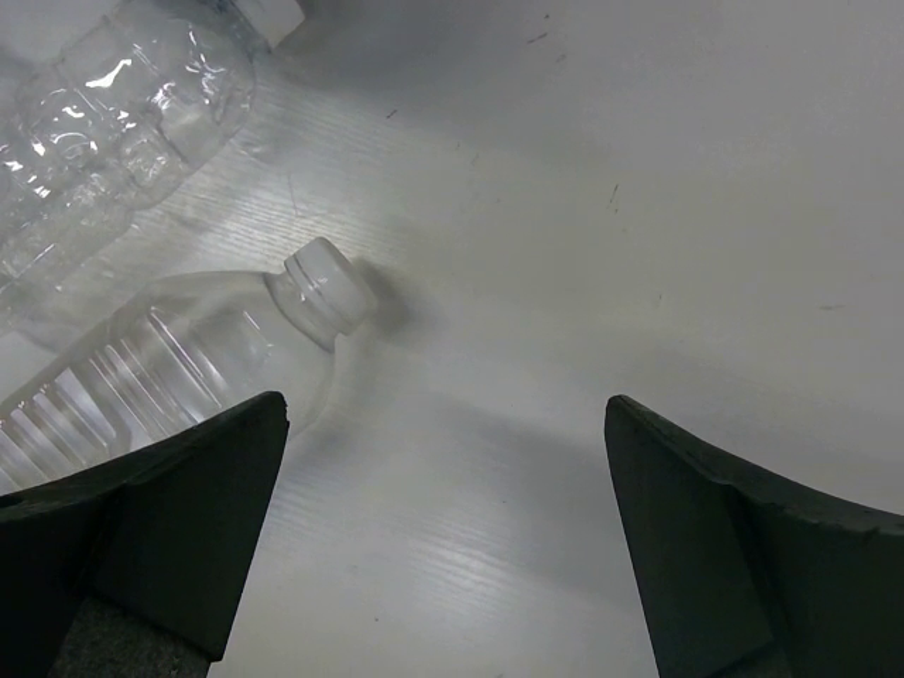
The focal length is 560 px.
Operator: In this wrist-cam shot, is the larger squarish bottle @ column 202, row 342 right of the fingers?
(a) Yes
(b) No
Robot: b
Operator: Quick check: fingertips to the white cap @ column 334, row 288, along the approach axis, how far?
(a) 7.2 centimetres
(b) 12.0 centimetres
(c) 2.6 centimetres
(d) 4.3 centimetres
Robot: a
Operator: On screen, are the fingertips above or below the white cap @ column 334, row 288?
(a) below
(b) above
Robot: a
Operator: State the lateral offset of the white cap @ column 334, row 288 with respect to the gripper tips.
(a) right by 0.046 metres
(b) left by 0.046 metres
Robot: b
